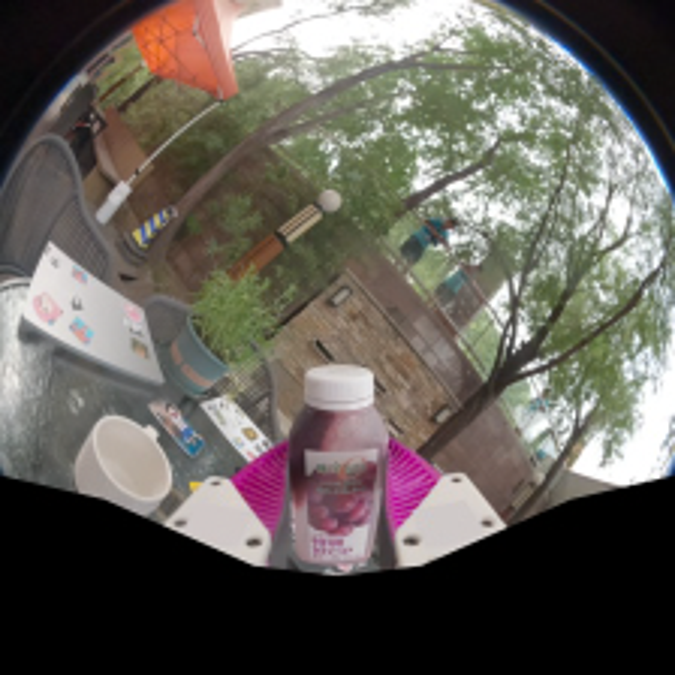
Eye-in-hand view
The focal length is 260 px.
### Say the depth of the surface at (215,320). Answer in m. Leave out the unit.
0.480

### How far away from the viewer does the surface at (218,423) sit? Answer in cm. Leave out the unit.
52.0

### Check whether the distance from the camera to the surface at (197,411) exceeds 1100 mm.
No

